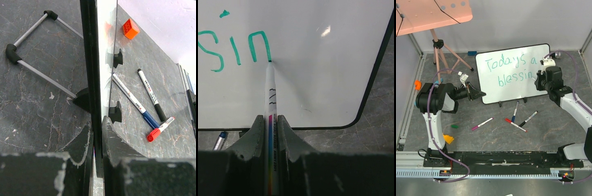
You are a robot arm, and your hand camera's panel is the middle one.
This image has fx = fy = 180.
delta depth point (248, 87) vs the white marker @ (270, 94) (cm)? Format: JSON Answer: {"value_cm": 5.7}
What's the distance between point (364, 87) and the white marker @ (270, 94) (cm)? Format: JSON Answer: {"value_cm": 11.8}
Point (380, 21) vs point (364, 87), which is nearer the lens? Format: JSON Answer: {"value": "point (380, 21)"}
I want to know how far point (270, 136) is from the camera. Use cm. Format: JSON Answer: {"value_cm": 11.5}
